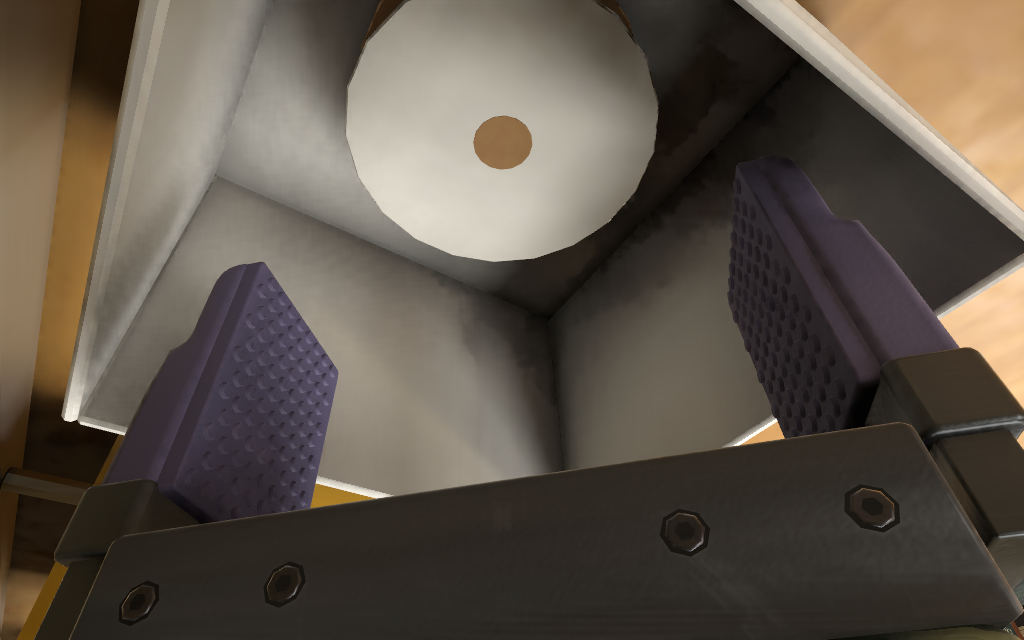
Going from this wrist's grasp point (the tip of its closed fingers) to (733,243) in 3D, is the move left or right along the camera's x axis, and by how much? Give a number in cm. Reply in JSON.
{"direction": "right", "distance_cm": 4.6}

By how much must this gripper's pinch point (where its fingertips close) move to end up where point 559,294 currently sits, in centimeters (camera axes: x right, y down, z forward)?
(2.0, -0.2, 11.0)

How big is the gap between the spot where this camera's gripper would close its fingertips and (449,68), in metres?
0.06

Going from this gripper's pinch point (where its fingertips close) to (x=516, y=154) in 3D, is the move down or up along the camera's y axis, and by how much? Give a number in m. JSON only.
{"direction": "up", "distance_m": 0.037}

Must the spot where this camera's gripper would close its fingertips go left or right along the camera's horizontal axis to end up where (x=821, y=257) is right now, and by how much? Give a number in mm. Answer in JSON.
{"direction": "right", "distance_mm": 47}

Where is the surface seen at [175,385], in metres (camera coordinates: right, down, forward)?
(-0.057, 0.011, 0.101)

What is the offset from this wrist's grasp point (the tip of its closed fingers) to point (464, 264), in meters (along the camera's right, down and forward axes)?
(-0.017, -0.013, 0.097)

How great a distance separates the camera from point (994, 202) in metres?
0.10

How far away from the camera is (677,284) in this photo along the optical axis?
0.610ft

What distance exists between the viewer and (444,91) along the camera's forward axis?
151 millimetres

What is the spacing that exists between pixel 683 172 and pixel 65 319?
250mm

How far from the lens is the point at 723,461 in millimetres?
64

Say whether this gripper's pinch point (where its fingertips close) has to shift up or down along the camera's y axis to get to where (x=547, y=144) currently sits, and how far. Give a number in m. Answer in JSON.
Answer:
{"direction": "up", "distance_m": 0.039}

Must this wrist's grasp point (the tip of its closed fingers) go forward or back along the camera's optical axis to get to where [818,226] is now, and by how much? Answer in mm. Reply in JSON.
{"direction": "back", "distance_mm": 37}

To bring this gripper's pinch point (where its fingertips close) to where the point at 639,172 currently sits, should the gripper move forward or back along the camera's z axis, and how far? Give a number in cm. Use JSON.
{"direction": "forward", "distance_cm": 3.9}

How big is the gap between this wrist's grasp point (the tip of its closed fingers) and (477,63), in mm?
57

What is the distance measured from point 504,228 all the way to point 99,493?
123 mm

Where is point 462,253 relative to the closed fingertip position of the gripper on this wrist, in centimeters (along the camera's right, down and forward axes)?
(-1.5, -1.3, 5.7)

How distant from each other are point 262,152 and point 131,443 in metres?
0.12

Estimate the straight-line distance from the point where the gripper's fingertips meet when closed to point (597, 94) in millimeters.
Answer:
59
